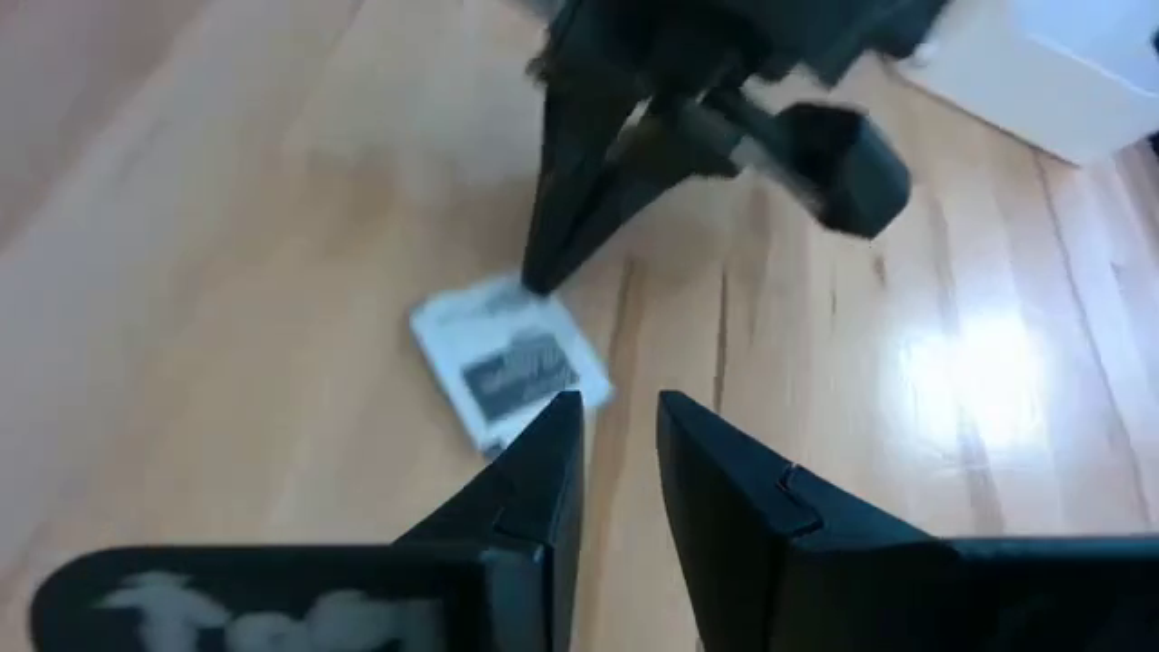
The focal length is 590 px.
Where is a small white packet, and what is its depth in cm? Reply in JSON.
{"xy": [509, 354], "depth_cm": 19.9}
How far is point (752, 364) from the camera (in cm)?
23.2
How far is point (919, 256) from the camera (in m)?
0.296
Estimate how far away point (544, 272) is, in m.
0.204
